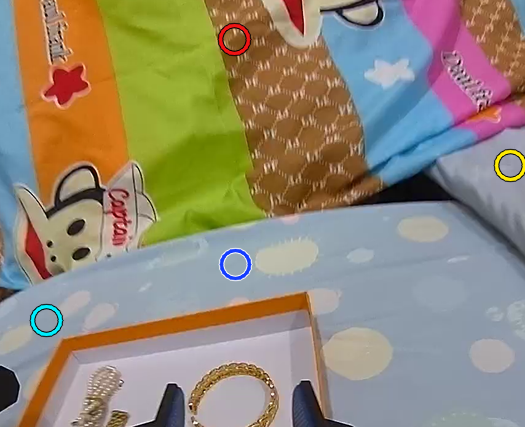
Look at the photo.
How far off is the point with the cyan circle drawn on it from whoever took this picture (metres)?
~0.360 metres
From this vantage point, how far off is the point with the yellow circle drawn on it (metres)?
~0.345 metres
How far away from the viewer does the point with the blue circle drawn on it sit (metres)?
~0.365 metres
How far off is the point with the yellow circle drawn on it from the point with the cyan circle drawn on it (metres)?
~0.532 metres
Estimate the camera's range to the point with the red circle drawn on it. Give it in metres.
~0.465 metres
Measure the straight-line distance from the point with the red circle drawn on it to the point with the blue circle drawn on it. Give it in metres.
~0.299 metres
